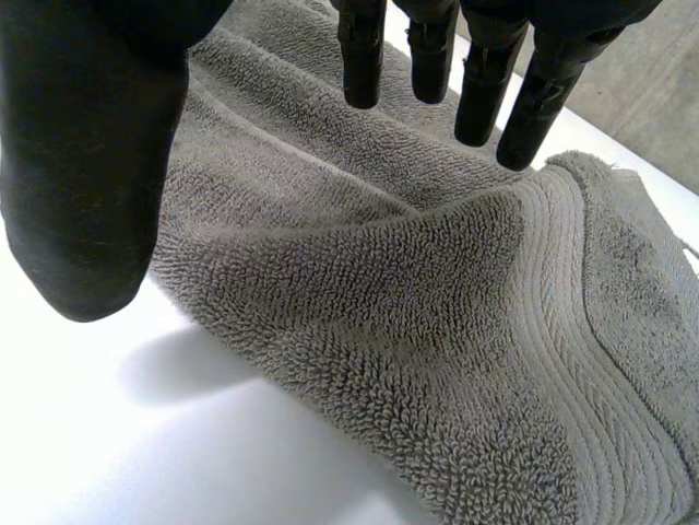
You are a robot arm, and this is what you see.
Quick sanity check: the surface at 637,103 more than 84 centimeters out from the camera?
no
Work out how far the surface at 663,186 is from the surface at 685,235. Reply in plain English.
Roughly 10.9 centimeters.
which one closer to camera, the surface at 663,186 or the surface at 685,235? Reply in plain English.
I'd say the surface at 685,235.
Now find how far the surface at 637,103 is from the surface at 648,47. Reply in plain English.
Approximately 6.7 centimeters.
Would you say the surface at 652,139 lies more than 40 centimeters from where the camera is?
yes
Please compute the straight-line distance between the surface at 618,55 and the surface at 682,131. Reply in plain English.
Roughly 13.1 centimeters.
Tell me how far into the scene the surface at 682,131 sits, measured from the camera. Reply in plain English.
Roughly 53.3 centimeters from the viewpoint.
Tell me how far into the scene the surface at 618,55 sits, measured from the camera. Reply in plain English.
Close to 56.8 centimeters.
